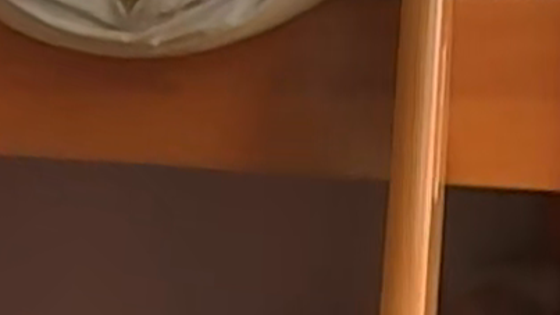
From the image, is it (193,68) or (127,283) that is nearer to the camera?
(193,68)

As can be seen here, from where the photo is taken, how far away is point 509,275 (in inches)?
55.97

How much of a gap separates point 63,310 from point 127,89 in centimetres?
39.4

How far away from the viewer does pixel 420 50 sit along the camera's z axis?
1.658ft

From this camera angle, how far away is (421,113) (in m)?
0.492

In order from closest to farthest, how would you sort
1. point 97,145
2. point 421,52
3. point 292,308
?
1. point 421,52
2. point 97,145
3. point 292,308

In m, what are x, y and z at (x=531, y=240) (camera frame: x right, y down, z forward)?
(0.347, 0.114, 1.423)

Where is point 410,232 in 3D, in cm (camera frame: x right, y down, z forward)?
(6.4, 3.7, 50.2)

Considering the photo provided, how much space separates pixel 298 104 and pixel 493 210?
2.766ft

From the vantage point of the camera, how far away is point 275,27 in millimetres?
593

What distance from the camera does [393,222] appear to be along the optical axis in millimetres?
503

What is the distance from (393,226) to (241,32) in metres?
0.165

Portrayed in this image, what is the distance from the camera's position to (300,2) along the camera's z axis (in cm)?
59.4

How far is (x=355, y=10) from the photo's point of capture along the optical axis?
1.913 feet

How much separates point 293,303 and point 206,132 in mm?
285

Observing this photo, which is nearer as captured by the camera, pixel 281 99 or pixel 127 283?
pixel 281 99

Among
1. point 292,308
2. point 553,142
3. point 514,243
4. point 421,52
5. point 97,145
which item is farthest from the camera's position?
point 514,243

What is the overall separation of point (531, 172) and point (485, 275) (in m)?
0.818

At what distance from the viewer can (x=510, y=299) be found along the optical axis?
55.99 inches

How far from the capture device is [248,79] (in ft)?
1.964

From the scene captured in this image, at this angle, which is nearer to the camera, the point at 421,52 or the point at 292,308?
the point at 421,52

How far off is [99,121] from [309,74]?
0.161 metres

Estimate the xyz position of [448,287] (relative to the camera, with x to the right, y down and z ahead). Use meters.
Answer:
(0.221, 0.172, 1.353)
